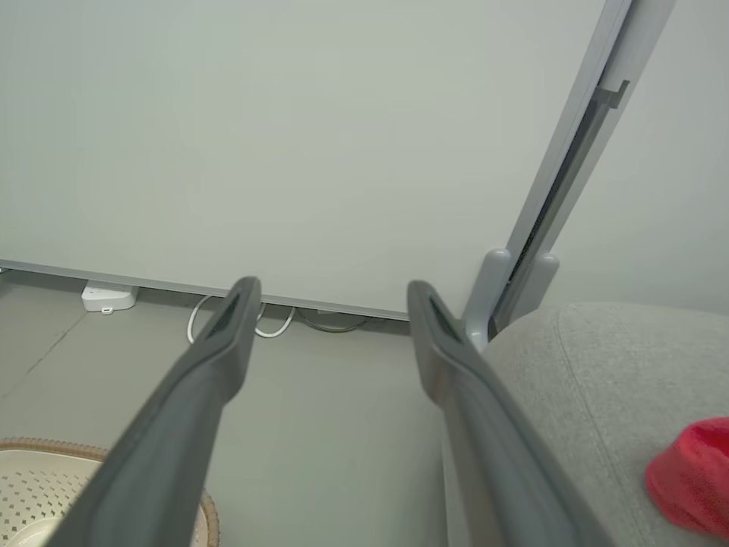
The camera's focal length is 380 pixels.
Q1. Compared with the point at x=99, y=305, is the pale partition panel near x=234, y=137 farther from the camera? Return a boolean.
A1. false

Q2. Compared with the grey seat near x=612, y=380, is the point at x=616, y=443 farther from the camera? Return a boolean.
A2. false

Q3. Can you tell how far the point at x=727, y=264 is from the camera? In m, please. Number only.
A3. 0.606

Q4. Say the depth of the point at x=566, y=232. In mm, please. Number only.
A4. 589

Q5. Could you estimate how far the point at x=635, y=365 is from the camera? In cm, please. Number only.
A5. 28.1

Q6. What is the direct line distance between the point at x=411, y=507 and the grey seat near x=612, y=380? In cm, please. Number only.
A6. 35.2

